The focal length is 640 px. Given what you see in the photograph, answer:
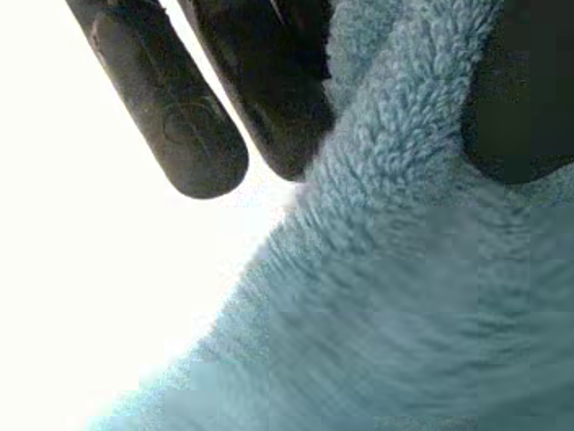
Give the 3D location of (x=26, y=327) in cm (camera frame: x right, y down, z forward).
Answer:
(-23.3, 10.1, 62.3)

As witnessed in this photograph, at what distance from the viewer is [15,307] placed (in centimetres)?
68.7

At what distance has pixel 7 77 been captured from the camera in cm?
73.1

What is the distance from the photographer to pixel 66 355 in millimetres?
546

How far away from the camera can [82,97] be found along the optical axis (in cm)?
77.9

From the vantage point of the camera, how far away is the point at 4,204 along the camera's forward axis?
28.01 inches

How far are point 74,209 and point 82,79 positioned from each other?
15.2 centimetres

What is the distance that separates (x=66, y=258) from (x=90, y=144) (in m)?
0.135

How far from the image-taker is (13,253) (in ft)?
2.344

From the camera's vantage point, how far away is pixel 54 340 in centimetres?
57.9

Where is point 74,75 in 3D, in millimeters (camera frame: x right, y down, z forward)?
(-245, -164, 777)

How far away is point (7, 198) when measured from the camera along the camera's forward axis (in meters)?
0.716

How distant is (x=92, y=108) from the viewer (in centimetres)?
77.8

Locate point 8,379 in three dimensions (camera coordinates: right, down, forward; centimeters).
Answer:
(-20.8, 12.4, 52.2)
